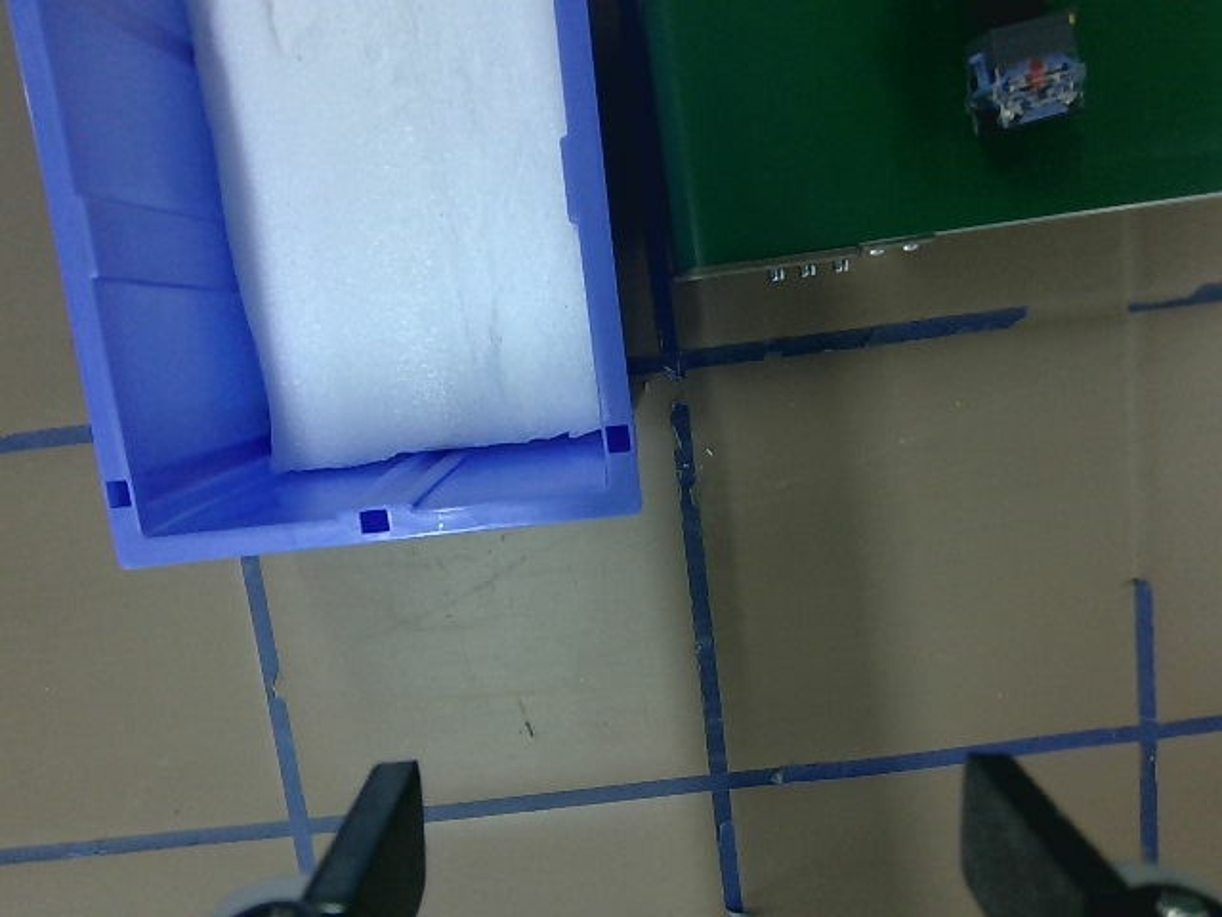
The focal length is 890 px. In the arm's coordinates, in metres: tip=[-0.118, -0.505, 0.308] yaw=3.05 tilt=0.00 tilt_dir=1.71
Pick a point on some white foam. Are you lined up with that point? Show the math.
White foam: at (388, 132)
Going straight down, the gripper lands at: (643, 501)
Offset right in the image ≈ -0.112 m
Offset up in the image ≈ 0.179 m
Image right, in the arm's axes = (cos(yaw), sin(yaw)) = (cos(3.05), sin(3.05)) = (-0.996, 0.091)
Image up, in the arm's axes = (-sin(yaw), cos(yaw)) = (-0.091, -0.996)
Move = offset right × image right + offset up × image up = -0.112 × (-0.996, 0.091) + 0.179 × (-0.091, -0.996) = (0.095, -0.188) m
New position = tip + move = (-0.118, -0.505) + (0.095, -0.188) = (-0.023, -0.693) m
Length of the move = √(0.095² + (-0.188)²) = 0.211 m
Lined up (within 0.02 m)? 0.211 ≥ 0.02, so no
